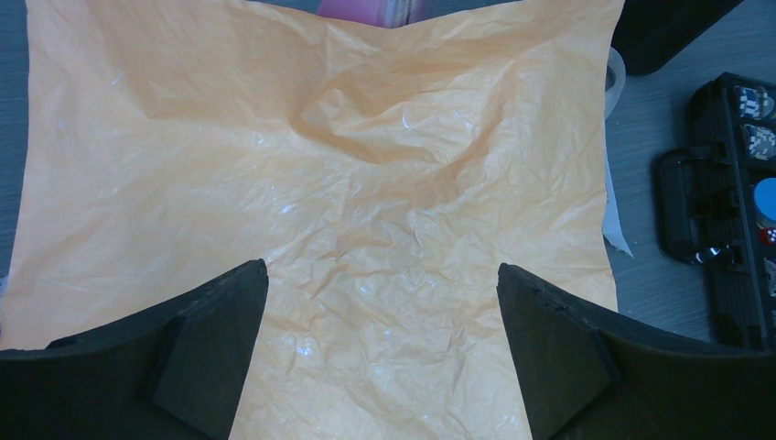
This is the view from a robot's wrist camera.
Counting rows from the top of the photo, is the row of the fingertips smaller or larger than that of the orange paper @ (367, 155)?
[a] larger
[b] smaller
[a] larger
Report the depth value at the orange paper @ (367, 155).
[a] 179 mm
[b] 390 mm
[b] 390 mm
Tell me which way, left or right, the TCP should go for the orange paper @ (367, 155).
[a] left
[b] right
[a] left
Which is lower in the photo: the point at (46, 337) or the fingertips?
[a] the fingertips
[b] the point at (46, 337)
[b] the point at (46, 337)
